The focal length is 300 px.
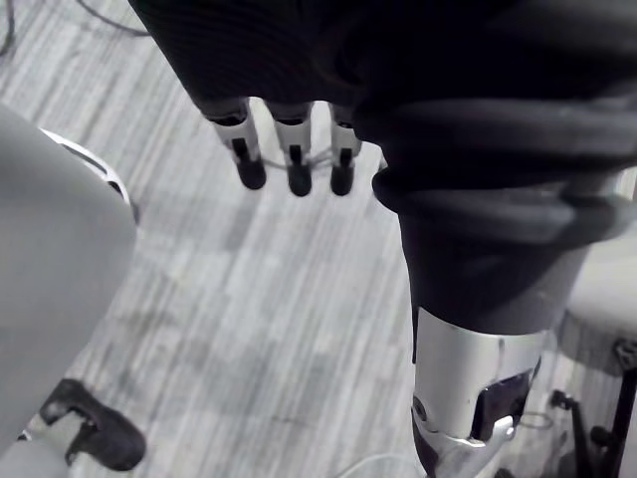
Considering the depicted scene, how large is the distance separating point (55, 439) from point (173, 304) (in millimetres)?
270

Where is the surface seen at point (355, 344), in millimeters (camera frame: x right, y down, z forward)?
(65, 224, 717)

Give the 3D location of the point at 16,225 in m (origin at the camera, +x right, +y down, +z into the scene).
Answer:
(-0.171, -0.013, 0.165)

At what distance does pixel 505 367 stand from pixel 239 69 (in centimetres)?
8.9

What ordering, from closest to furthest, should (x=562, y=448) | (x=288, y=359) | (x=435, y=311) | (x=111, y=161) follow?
(x=435, y=311)
(x=111, y=161)
(x=288, y=359)
(x=562, y=448)

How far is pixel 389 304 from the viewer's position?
2.472ft

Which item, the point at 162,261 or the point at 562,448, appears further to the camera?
the point at 562,448

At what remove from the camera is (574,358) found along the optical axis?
112.5 cm

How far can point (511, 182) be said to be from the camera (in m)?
0.05

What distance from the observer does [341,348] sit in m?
0.70

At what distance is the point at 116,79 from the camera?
496mm

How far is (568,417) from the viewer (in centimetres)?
111.8

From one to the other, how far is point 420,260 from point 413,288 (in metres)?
0.01

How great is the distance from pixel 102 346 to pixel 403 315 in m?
0.63

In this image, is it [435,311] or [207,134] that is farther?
[207,134]

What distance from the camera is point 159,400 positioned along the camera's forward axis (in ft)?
1.80

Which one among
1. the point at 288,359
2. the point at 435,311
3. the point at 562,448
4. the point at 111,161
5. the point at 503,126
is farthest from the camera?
the point at 562,448

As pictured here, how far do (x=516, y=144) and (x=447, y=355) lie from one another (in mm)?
48

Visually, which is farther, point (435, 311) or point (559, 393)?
point (559, 393)

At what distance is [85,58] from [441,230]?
659mm

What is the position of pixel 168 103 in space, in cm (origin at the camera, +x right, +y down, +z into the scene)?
(-27.9, -25.6, 52.9)

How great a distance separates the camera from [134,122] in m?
0.51

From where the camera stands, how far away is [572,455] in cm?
105.7
